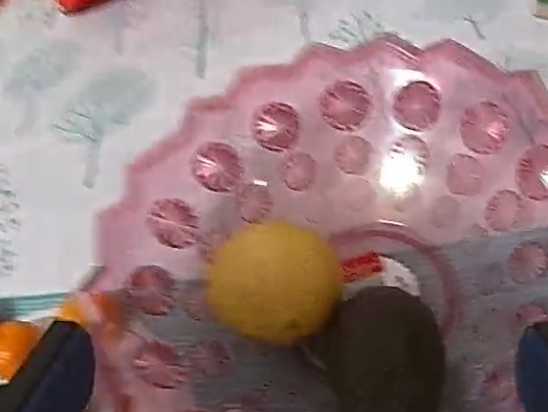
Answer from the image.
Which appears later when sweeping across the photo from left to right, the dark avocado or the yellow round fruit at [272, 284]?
the dark avocado

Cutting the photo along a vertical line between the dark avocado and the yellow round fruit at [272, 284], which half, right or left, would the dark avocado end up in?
right

